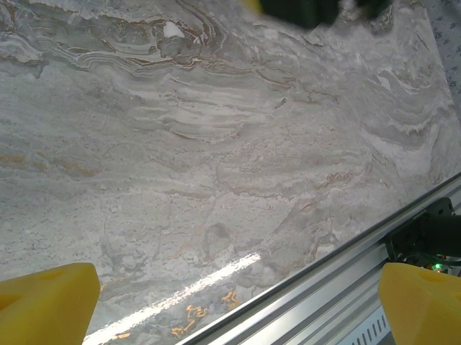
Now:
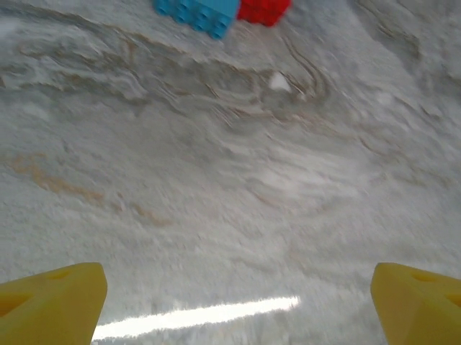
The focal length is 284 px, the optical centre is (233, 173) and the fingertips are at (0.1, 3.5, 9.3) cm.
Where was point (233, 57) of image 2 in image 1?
[122, 11]
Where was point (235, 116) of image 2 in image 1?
[138, 65]
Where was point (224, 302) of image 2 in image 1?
[169, 231]
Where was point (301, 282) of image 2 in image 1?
[234, 201]
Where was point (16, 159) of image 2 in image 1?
out of view
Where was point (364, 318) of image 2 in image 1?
[293, 219]
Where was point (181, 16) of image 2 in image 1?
out of view
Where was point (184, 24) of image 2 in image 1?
out of view
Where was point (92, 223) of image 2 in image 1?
[19, 185]
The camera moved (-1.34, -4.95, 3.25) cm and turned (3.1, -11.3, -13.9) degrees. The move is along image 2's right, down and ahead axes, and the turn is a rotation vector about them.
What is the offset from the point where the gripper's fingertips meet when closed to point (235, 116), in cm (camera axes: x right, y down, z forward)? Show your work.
Match in image 1: (138, 65)
Lens distortion: small
With the camera's turn undone = (138, 65) rotated by (-3.1, 11.3, 13.9) degrees = (223, 74)
Shift in y = 74 - 116 = -42 px
Pixels from centre = 74 - 173 = -99 px
Depth = (focal length * move down - pixels from centre * move ahead) / shift = (284 * (-4.95) - (-99) * 3.25) / (-42) = (-1405.8 - (-321.75)) / (-42) = -1084.05 / (-42) = 25.8 cm
Right of the camera = (x - centre x) * depth / focal length = (235 - 233) * 25.8 / 284 = 0.2 cm
Down from the camera = (y - centre y) * depth / focal length = (116 - 173) * 25.8 / 284 = -5.2 cm
Offset = (right, down, depth) - fingertips = (0.2, -5.2, 25.8) - (0.1, 3.5, 9.3) = (0.1, -8.7, 16.5) cm
Would closing now pinch that exact spot? no
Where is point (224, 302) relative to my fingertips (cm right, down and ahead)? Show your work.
Match in image 1: (169, 231)
Lens distortion: small
With the camera's turn undone = (169, 231) rotated by (-3.1, 11.3, 13.9) degrees = (212, 235)
Shift in y = 235 - 302 = -67 px
Pixels from centre = 235 - 173 = 62 px
Depth = (focal length * move down - pixels from centre * move ahead) / shift = (284 * (-4.95) - 62 * 3.25) / (-67) = (-1405.8 - 201.5) / (-67) = -1607.3 / (-67) = 24.0 cm
Right of the camera = (x - centre x) * depth / focal length = (224 - 233) * 24.0 / 284 = -0.8 cm
Down from the camera = (y - centre y) * depth / focal length = (302 - 173) * 24.0 / 284 = 10.9 cm
Offset = (right, down, depth) - fingertips = (-0.8, 10.9, 24.0) - (0.1, 3.5, 9.3) = (-0.9, 7.4, 14.7) cm
Would closing now pinch that exact spot? no
